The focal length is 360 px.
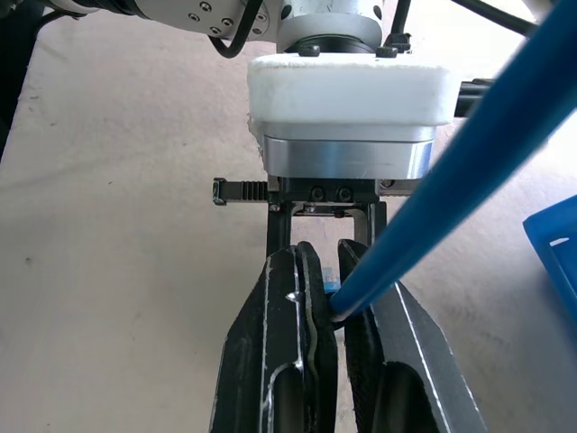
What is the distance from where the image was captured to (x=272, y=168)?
0.363 ft

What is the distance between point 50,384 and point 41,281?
0.057 meters

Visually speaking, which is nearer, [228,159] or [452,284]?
[452,284]

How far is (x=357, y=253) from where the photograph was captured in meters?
0.082

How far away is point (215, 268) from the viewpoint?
0.192 m

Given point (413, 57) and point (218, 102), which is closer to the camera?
point (413, 57)

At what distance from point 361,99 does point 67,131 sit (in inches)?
9.62

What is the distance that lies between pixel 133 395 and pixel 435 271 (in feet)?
0.518

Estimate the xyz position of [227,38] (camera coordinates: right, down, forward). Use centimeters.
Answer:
(-3.1, -9.8, 19.4)

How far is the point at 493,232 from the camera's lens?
192 millimetres

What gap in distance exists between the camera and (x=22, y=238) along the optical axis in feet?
0.693

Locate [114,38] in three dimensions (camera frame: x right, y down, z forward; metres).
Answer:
(-0.147, -0.155, 0.306)

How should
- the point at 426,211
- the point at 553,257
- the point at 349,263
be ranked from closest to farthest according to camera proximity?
the point at 426,211 < the point at 349,263 < the point at 553,257

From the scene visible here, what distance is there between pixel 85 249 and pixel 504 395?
22.5 cm

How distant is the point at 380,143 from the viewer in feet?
0.323

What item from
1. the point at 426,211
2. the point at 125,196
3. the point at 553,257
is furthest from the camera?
the point at 125,196

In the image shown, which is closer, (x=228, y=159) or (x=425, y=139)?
(x=425, y=139)

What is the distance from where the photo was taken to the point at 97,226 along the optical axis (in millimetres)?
213

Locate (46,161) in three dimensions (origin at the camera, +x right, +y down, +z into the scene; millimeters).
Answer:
(-163, -39, 242)

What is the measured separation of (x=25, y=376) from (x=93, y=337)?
3.4cm

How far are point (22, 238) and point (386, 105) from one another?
22.3 centimetres

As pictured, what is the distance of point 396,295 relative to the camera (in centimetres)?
6.9

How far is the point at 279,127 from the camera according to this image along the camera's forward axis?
9.9 centimetres
